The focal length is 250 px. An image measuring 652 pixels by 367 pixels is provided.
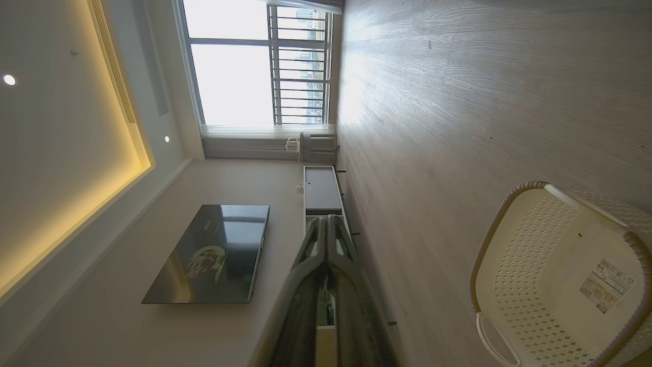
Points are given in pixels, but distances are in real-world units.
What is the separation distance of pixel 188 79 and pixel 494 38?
3.658 meters

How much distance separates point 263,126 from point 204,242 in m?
2.160

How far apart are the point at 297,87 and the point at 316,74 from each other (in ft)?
1.069

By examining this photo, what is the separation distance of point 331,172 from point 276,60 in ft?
6.264

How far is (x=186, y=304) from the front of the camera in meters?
1.687

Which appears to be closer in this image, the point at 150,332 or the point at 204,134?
the point at 150,332

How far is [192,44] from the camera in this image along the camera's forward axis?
3371 millimetres

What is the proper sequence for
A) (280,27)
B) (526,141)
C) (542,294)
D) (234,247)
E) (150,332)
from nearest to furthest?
(542,294) → (526,141) → (150,332) → (234,247) → (280,27)

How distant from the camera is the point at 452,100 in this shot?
0.834 metres

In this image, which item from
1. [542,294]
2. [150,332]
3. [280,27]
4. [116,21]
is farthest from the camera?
[280,27]

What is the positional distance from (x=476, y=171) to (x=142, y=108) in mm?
3586

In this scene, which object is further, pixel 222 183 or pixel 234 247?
pixel 222 183

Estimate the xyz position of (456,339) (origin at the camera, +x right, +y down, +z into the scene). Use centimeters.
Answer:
(44.2, 52.7, 83.7)

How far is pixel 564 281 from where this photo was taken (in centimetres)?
44.0

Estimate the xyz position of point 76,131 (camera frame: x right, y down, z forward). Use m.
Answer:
(-2.338, -0.489, 2.282)

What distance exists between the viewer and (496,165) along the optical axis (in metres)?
0.644

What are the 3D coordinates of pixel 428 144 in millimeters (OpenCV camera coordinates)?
(415, -154, 1007)

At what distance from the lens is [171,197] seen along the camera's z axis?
2981mm

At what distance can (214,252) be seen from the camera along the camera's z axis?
6.850 feet

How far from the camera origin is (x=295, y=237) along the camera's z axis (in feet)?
7.641

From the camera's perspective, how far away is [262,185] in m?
3.153

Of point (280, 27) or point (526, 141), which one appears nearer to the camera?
point (526, 141)

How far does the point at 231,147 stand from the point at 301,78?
1437 millimetres
